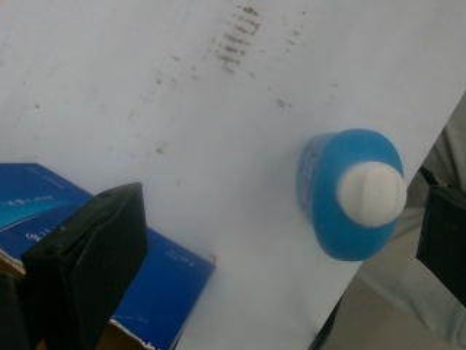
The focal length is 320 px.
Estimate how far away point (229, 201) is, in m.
0.35
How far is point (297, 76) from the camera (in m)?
0.34
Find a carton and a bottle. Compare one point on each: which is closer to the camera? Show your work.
Carton: pixel (22, 200), depth ≈ 27.8 cm
Bottle: pixel (348, 196), depth ≈ 15.9 cm
Comparison: 15.9 < 27.8
Answer: bottle
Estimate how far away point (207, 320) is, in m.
0.37
